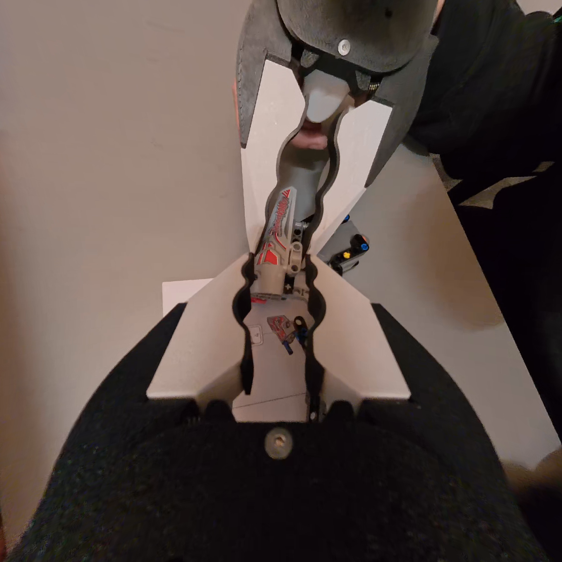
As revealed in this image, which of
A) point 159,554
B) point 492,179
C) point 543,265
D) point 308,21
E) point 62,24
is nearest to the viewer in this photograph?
point 159,554

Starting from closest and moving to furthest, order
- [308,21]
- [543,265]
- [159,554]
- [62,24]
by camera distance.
[159,554] < [308,21] < [62,24] < [543,265]

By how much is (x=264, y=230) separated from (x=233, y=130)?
14.0 centimetres

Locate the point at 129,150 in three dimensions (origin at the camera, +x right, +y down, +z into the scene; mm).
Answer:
(-129, -111, 200)

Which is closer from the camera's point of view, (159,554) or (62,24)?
(159,554)

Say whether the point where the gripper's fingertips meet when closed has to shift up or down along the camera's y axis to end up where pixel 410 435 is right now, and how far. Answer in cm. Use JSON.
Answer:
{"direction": "down", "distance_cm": 5.0}

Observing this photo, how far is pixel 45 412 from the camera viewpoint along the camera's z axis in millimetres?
152

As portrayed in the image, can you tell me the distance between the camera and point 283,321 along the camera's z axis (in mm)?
196

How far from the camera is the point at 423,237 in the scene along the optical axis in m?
0.246

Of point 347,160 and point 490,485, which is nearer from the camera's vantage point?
point 490,485

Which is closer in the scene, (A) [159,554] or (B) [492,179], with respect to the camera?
(A) [159,554]

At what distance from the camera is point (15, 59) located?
196 mm

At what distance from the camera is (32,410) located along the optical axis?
15.1 centimetres

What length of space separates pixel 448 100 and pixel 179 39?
268 millimetres

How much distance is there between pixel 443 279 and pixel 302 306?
0.153 metres

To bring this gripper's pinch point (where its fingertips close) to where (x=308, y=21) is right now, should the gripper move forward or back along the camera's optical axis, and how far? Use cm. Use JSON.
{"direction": "back", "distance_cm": 4.6}

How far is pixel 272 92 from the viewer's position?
11.9cm

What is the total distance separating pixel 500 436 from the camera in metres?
0.216

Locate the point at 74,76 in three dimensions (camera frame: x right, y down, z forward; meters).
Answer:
(-0.178, -0.176, 0.203)

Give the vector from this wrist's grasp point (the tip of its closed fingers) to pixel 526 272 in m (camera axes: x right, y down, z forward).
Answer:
(0.274, 0.005, 0.111)

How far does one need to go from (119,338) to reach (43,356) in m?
0.046

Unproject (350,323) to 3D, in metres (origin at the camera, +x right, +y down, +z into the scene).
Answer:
(0.025, 0.016, 0.086)

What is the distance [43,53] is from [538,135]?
0.471 metres

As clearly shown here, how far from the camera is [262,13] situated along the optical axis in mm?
108

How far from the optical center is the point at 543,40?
202 mm

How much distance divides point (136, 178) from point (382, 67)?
189 mm

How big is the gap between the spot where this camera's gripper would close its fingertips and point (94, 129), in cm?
19.7
